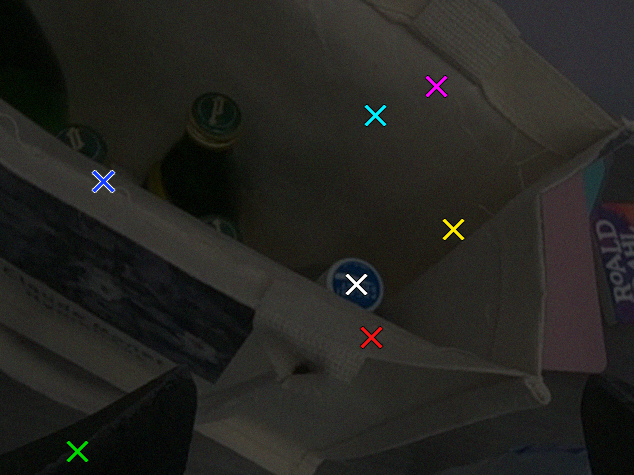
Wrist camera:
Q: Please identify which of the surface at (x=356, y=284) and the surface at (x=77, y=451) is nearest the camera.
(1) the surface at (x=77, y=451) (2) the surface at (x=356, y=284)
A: 1
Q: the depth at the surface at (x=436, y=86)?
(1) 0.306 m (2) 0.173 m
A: 1
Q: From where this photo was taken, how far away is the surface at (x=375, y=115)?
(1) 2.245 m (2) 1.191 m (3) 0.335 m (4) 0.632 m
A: 3
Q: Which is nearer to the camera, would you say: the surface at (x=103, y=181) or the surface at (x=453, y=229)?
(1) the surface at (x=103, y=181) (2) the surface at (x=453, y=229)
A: 1
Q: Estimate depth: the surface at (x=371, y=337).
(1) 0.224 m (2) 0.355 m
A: 1
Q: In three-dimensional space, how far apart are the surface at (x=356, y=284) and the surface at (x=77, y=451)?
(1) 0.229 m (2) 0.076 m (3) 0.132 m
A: 1
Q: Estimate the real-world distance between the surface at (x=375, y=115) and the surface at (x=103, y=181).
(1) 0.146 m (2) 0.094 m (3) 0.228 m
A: 1
